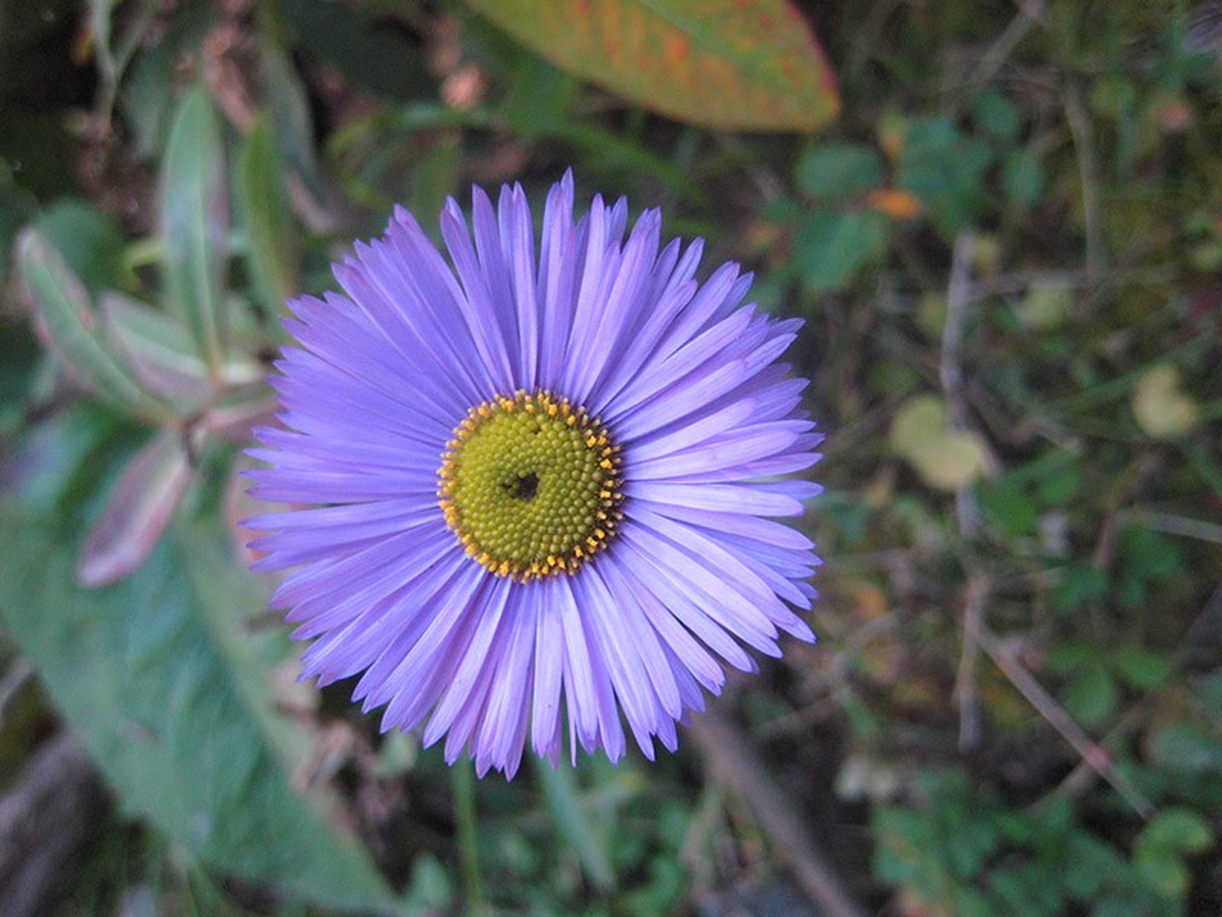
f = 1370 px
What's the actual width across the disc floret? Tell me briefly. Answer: 0.6 inches
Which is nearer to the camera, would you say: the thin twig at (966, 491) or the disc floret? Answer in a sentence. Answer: The disc floret is in front.
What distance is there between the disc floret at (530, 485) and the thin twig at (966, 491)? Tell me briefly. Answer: 2.1 inches
